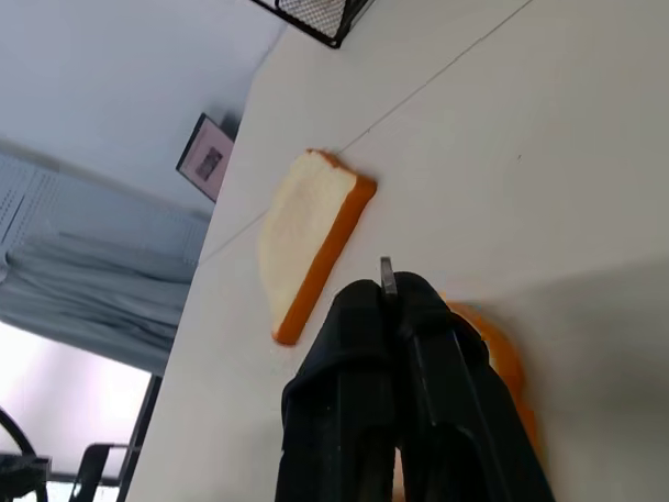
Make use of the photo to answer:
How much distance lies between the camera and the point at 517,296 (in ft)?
0.419

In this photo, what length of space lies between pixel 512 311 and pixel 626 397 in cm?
3.8

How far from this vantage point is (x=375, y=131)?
0.261 meters

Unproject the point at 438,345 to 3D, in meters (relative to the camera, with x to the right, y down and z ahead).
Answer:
(0.016, 0.014, 0.066)

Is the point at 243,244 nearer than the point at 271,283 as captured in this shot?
No

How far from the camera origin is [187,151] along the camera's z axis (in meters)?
1.092

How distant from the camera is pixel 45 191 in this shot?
1271 mm

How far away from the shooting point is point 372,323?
7.1 cm

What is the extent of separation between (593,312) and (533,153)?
0.199ft

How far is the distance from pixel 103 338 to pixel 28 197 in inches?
18.50

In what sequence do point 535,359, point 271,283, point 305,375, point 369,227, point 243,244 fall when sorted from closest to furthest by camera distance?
point 305,375 < point 535,359 < point 369,227 < point 271,283 < point 243,244

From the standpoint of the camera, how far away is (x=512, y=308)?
0.418 ft

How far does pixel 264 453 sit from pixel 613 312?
8.21 inches

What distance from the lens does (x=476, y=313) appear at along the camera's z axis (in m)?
0.136

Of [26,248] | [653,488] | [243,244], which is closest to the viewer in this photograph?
[653,488]

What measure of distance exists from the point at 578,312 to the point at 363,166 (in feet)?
0.556

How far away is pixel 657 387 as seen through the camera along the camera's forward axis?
0.293 feet

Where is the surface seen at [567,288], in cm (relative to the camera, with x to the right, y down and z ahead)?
(6.2, 1.0, 11.5)

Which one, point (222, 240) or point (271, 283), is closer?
point (271, 283)

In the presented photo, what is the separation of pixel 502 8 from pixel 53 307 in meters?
1.370

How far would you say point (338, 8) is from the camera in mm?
378

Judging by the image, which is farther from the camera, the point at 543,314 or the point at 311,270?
the point at 311,270

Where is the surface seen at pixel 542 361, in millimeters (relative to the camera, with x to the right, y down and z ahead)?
(55, 29, 114)
